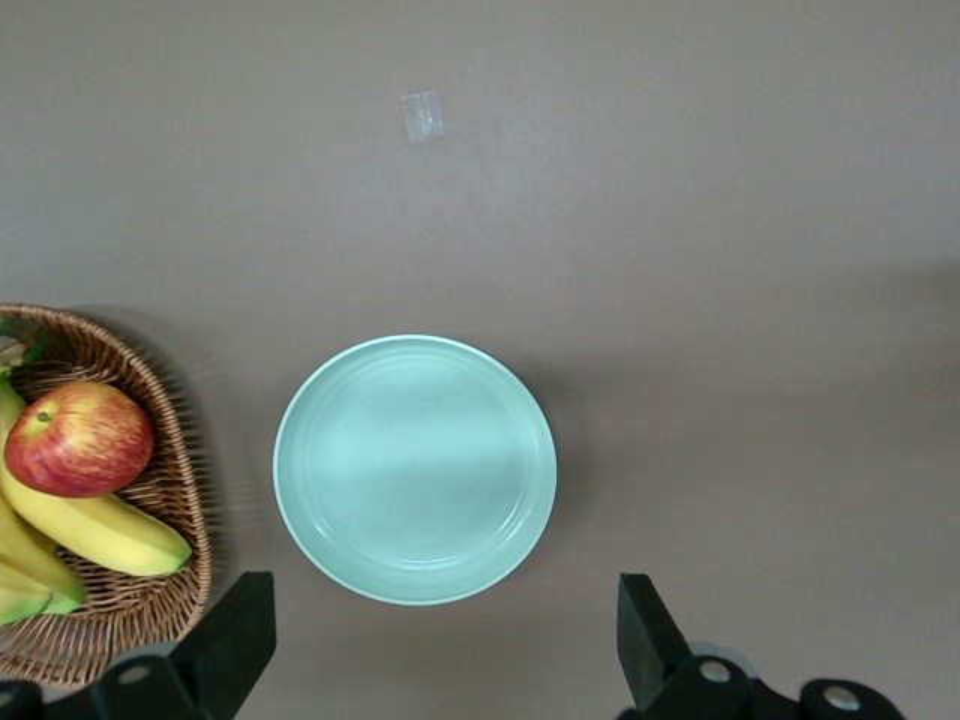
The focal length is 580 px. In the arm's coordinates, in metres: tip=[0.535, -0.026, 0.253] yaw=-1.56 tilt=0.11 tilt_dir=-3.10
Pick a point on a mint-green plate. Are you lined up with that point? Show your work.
Mint-green plate: pixel (414, 456)
Going straight down, the gripper lands at: (468, 384)
Gap right in the image ~ -0.041 m
Gap up in the image ~ -0.054 m
Image right, in the arm's axes = (cos(yaw), sin(yaw)) = (cos(-1.56), sin(-1.56)) = (0.011, -1.000)
Image up, in the arm's axes = (-sin(yaw), cos(yaw)) = (1.000, 0.011)
Move = gap right * image right + gap up * image up = -0.041 * (0.011, -1.000) + (-0.054) * (1.000, 0.011) = (-0.054, 0.040) m
Goal = tip + move = (0.535, -0.026) + (-0.054, 0.040) = (0.481, 0.014) m
Distance to move = sqrt((-0.054)**2 + 0.040**2) = 0.067 m
Lined up (within 0.02 m)? 0.067 >= 0.02, so no
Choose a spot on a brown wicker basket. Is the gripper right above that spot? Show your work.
Brown wicker basket: pixel (54, 651)
Going straight down, the gripper lands at: (468, 384)
Gap right in the image ~ -0.311 m
Gap up in the image ~ -0.194 m
Image right, in the arm's axes = (cos(yaw), sin(yaw)) = (cos(-1.56), sin(-1.56)) = (0.011, -1.000)
Image up, in the arm's axes = (-sin(yaw), cos(yaw)) = (1.000, 0.011)
Move = gap right * image right + gap up * image up = -0.311 * (0.011, -1.000) + (-0.194) * (1.000, 0.011) = (-0.197, 0.309) m
Goal = tip + move = (0.535, -0.026) + (-0.197, 0.309) = (0.338, 0.283) m
Distance to move = sqrt((-0.197)**2 + 0.309**2) = 0.366 m
Lined up (within 0.02 m)? 0.366 >= 0.02, so no
